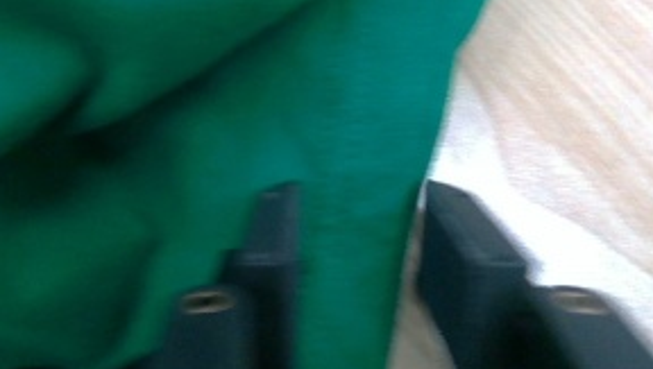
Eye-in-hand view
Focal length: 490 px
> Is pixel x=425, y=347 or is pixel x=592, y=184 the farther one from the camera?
pixel x=592, y=184
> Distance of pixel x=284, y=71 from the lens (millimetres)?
around 109 mm
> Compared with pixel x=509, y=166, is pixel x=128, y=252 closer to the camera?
yes
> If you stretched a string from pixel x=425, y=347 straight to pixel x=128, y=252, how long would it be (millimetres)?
around 60 mm
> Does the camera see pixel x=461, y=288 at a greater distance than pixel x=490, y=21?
no
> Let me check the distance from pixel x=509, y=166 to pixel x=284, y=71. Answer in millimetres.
around 58 mm
